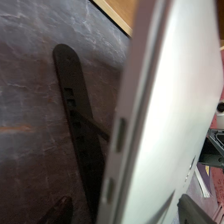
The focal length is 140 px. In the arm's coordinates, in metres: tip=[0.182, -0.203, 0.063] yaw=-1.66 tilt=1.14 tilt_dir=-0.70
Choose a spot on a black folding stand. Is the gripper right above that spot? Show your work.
Black folding stand: pixel (73, 90)
Going straight down, the gripper lands at: (77, 196)
Offset right in the picture ≈ -0.022 m
Offset up in the picture ≈ 0.094 m
Picture right, in the arm's axes = (cos(yaw), sin(yaw)) = (cos(-1.66), sin(-1.66)) = (-0.089, -0.996)
Picture up, in the arm's axes = (-sin(yaw), cos(yaw)) = (0.996, -0.089)
Move = offset right × picture right + offset up × picture up = -0.022 × (-0.089, -0.996) + 0.094 × (0.996, -0.089) = (0.096, 0.014) m
New position = tip + move = (0.182, -0.203) + (0.096, 0.014) = (0.278, -0.189) m
Distance to move = √(0.096² + 0.014²) = 0.097 m
Lined up (within 0.02 m)? 0.097 ≥ 0.02, so no
